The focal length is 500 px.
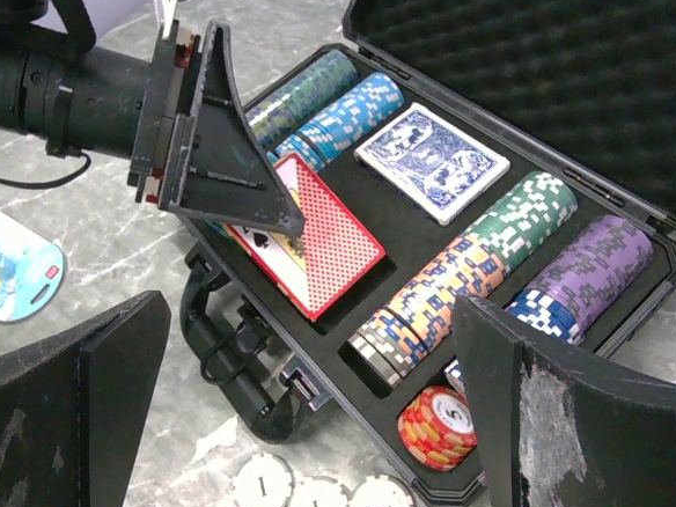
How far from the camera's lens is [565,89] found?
35.1 centimetres

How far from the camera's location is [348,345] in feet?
1.01

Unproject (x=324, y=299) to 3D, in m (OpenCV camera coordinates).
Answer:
(-0.008, 0.028, 0.313)

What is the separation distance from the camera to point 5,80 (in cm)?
23.4

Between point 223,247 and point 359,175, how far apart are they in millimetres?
111

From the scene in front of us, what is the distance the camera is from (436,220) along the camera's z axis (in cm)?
33.1

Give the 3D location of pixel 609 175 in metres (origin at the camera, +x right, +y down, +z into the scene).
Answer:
(0.179, -0.052, 0.332)

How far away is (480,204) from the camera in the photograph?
0.33 m

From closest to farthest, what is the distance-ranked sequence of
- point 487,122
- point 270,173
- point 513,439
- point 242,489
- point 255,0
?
1. point 513,439
2. point 270,173
3. point 242,489
4. point 487,122
5. point 255,0

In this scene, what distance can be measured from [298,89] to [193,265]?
165mm

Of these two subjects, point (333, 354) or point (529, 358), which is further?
point (333, 354)

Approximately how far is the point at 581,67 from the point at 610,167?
73mm

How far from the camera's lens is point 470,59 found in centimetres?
39.2

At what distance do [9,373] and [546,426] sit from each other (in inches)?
3.65

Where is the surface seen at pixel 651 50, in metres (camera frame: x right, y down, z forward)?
(0.201, -0.130, 0.320)

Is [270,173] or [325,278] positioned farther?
[325,278]

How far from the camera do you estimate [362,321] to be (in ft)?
1.02

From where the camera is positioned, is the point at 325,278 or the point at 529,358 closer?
the point at 529,358

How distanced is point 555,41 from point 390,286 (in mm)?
214

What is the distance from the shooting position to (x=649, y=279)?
28.8cm

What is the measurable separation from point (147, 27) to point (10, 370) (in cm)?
64.3

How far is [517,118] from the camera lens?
0.37m

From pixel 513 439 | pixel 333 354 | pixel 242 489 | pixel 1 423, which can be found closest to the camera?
pixel 1 423
